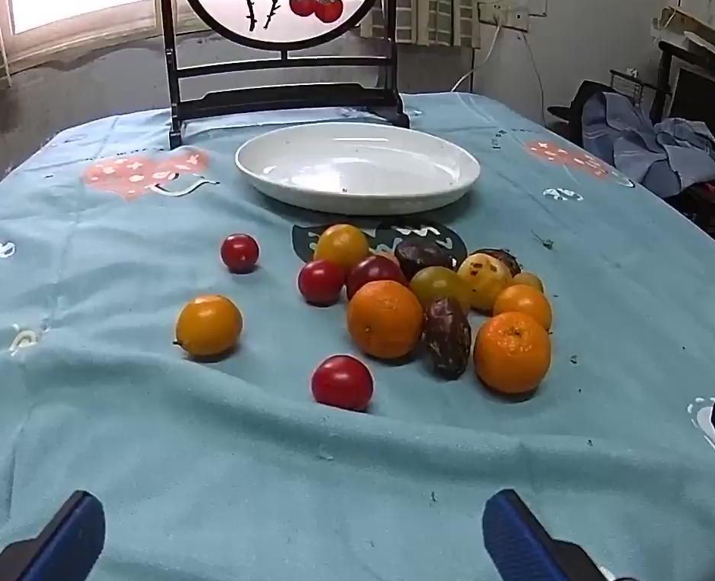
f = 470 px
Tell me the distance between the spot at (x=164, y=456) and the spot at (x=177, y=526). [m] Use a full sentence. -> The distance from the spot at (x=164, y=456) to the spot at (x=177, y=526) is 0.042 meters.
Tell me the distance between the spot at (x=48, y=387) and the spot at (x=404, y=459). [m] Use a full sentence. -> The distance from the spot at (x=48, y=387) to the spot at (x=404, y=459) is 0.206 meters.
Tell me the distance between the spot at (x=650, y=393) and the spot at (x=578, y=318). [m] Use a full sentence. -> The distance from the spot at (x=650, y=393) to the spot at (x=578, y=318) is 0.080 meters.
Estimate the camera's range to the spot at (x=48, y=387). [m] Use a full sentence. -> From the viewpoint of this photo, the spot at (x=48, y=387) is 0.225 meters away.
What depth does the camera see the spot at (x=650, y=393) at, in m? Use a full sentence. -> The spot at (x=650, y=393) is at a depth of 0.255 meters.
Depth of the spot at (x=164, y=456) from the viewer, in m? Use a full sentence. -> The spot at (x=164, y=456) sits 0.199 meters from the camera.
